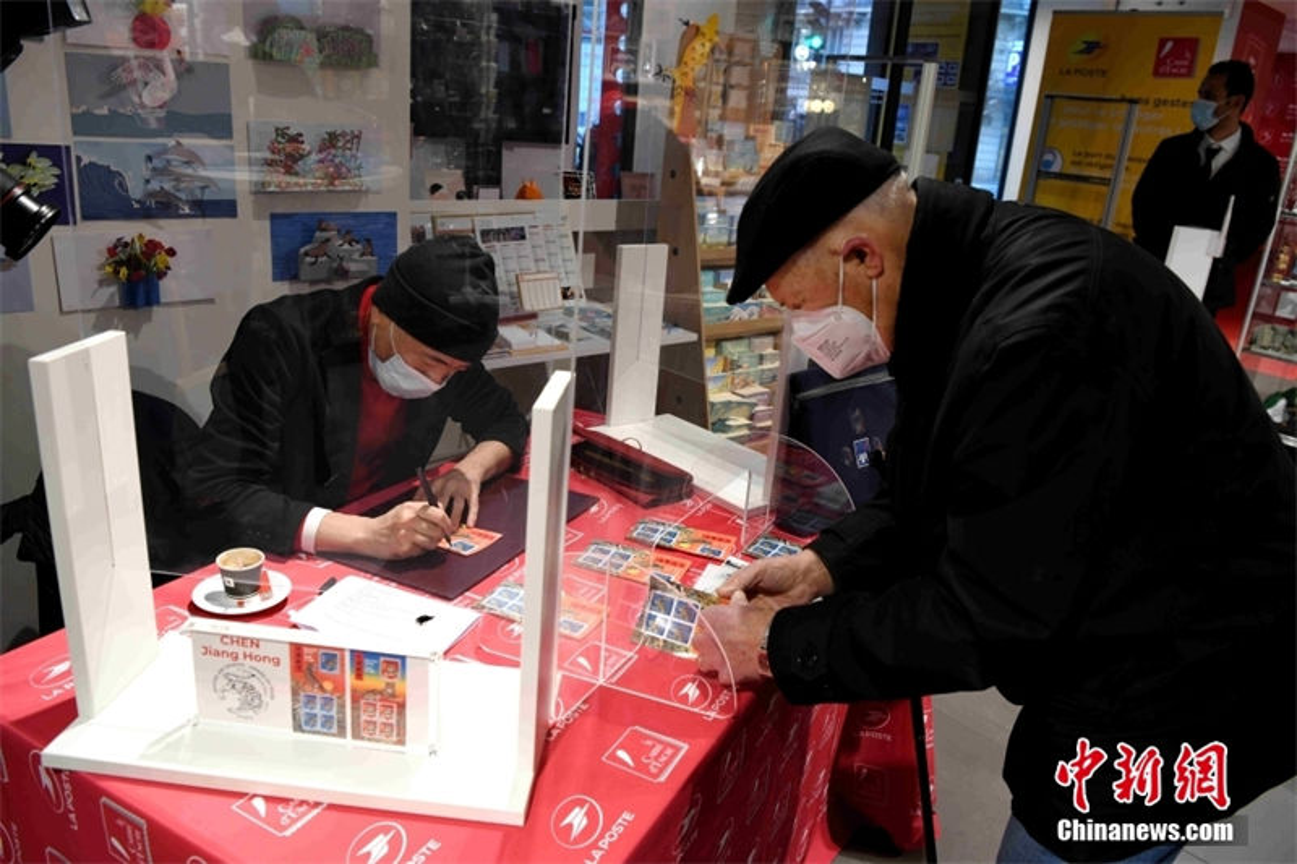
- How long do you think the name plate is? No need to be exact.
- About 1 ft.
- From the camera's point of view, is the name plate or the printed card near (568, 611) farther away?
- The printed card.
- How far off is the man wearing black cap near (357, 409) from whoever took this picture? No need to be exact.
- About 5 ft.
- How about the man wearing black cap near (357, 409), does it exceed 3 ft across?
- No.
